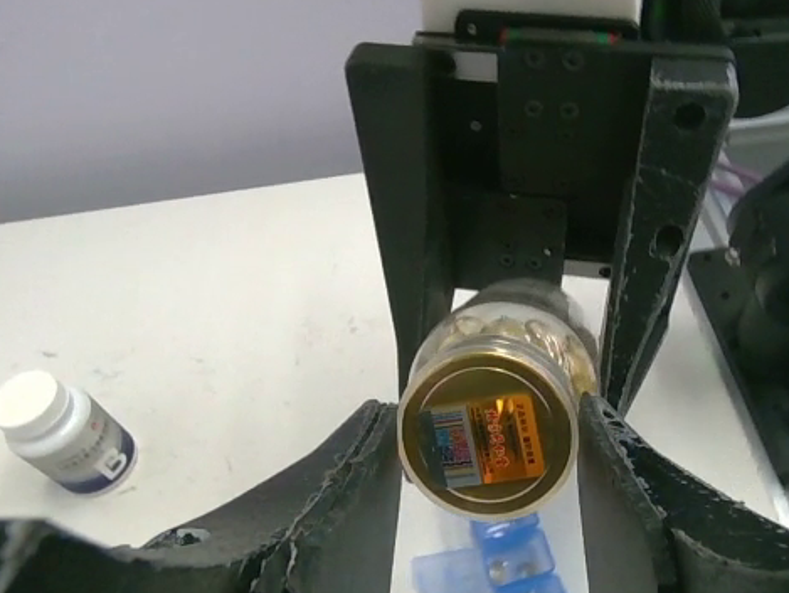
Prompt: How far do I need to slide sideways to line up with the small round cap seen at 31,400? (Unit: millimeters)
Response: left: 269 millimeters

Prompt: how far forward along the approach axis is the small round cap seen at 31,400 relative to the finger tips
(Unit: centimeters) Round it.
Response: about 13 centimeters

